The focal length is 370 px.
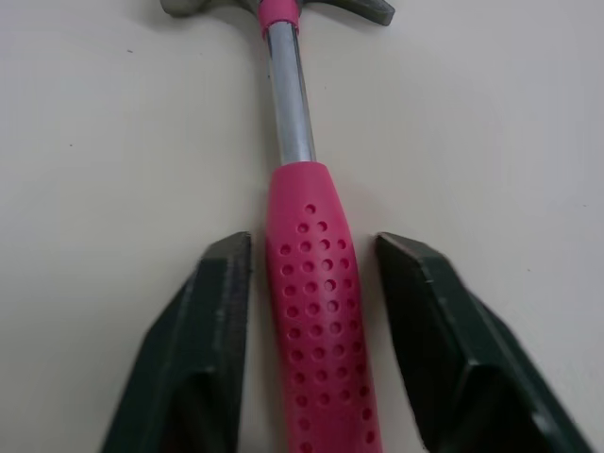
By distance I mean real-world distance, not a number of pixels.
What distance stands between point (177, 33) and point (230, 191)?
0.059 metres

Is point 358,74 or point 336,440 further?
point 358,74

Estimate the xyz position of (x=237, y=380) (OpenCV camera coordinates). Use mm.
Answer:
(-12, 28, 66)

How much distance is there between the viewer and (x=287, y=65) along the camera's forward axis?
0.350ft

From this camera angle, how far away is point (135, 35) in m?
0.120

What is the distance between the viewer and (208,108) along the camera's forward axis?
113 mm

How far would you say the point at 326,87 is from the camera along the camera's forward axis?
117 millimetres

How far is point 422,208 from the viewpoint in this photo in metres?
0.107

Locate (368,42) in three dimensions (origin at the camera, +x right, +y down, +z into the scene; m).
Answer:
(0.022, -0.062, 0.123)

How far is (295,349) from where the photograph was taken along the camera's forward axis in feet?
0.269

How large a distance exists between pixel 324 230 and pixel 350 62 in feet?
0.209

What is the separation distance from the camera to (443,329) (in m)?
0.061

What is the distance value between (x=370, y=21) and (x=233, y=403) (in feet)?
0.406

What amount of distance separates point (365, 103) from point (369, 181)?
1.05 inches

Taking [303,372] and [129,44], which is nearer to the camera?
[303,372]

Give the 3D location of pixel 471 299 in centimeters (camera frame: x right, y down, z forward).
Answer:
(3.0, 1.3, 6.5)

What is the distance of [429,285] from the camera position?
6.7 centimetres

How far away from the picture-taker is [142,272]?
0.100 m

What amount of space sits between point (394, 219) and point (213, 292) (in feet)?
0.198

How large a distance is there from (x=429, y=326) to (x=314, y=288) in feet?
0.094
